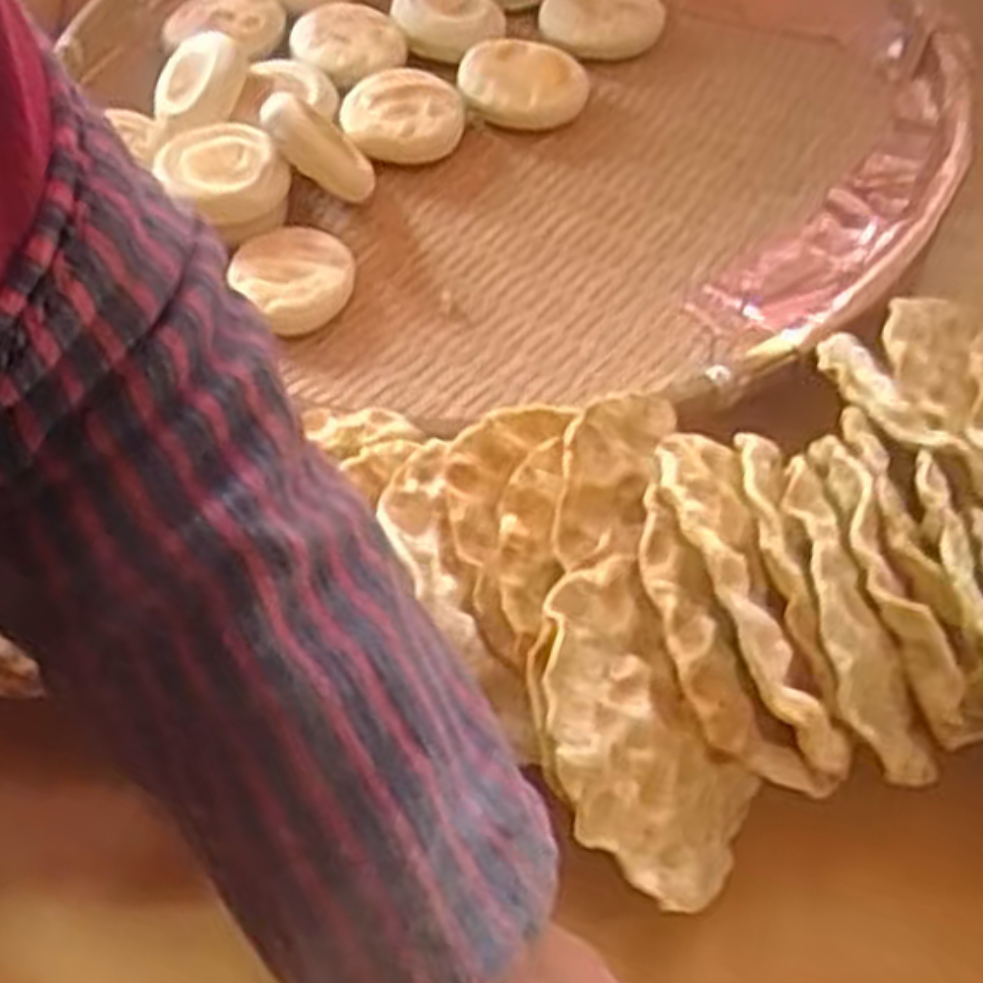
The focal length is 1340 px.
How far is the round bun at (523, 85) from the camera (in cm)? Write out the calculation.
Opposite edges: (456, 85), (590, 85)
Physical size ≈ 7.9 cm
Size in pixels = 590 - 456 = 134 px
Distance from the camera = focal length · physical size / size in pixels = 1340 · 7.9 / 134 = 79.0 cm
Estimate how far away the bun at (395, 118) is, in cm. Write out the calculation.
Opposite edges: (338, 118), (467, 118)
Physical size ≈ 7.5 cm
Size in pixels = 467 - 338 = 129 px
Distance from the camera = focal length · physical size / size in pixels = 1340 · 7.5 / 129 = 77.9 cm
